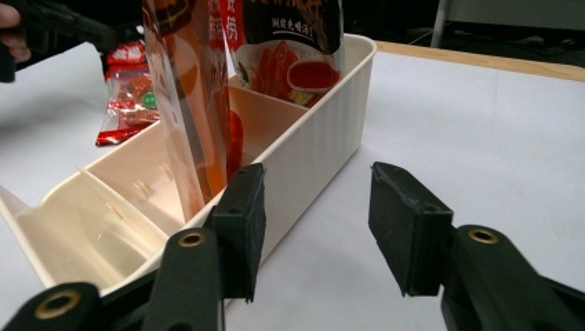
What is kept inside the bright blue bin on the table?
The bin is cream, not blue.

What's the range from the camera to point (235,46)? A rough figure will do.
around 254 mm

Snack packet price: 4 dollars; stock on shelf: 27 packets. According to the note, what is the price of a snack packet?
A snack packet costs 4 dollars.

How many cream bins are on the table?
One

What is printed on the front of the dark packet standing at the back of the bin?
It has pale writing above a picture of red food.

